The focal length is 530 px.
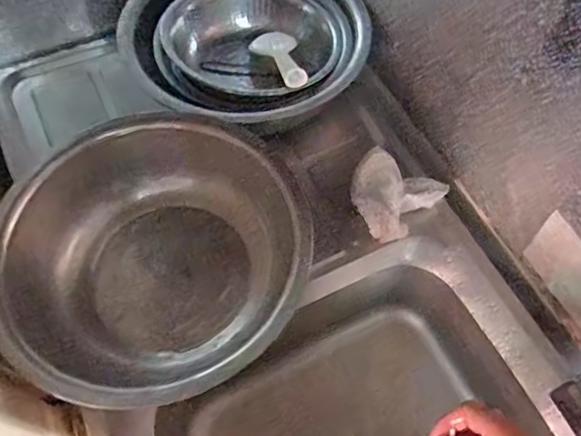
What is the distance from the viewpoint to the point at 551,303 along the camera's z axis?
62.2 cm

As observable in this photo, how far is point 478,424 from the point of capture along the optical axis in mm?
431

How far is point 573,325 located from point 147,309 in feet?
1.652

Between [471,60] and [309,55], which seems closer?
[471,60]

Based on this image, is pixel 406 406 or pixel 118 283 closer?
pixel 118 283

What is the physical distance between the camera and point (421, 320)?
768 millimetres

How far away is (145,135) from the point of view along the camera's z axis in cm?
64.6

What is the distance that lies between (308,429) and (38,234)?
17.42 inches

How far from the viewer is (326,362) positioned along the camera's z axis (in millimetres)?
789

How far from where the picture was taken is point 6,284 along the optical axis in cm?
56.8

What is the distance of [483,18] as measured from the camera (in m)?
0.546

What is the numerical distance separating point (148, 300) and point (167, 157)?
6.81 inches

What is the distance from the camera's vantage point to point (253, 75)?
0.857 m

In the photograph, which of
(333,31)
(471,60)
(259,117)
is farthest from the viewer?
(333,31)

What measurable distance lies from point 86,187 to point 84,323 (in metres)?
0.154

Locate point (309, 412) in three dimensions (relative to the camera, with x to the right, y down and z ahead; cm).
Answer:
(2.9, 28.3, 76.5)

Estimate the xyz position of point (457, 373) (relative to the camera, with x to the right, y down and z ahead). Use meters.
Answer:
(0.239, 0.222, 0.732)

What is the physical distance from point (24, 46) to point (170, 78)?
0.295 metres

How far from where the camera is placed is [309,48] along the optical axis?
0.840 meters

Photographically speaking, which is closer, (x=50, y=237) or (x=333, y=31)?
(x=50, y=237)

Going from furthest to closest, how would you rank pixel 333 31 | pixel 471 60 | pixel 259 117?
1. pixel 333 31
2. pixel 259 117
3. pixel 471 60

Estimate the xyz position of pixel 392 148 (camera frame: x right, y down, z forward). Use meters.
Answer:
(0.154, -0.105, 0.788)

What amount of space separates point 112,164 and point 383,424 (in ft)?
1.676
